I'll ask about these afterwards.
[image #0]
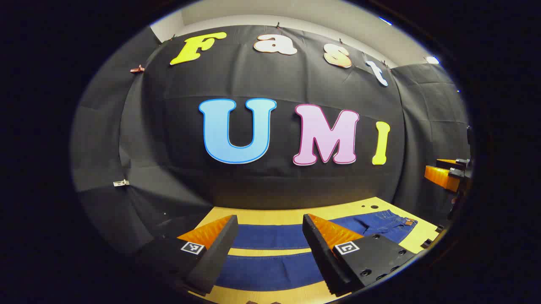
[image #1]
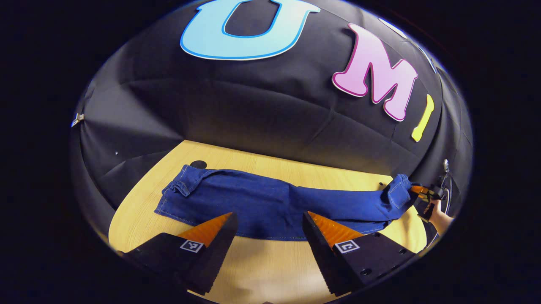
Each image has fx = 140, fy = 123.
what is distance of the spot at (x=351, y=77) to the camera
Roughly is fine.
235 mm
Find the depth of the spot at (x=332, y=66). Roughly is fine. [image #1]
227 mm
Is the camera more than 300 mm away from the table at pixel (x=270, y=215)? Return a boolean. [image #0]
true
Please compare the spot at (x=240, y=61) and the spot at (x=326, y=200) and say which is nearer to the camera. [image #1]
the spot at (x=240, y=61)
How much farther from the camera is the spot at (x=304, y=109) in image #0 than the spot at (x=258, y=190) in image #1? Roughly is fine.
256 mm
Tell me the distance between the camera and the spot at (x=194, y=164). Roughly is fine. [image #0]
603 mm
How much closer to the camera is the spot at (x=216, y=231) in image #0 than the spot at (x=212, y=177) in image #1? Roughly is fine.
213 mm
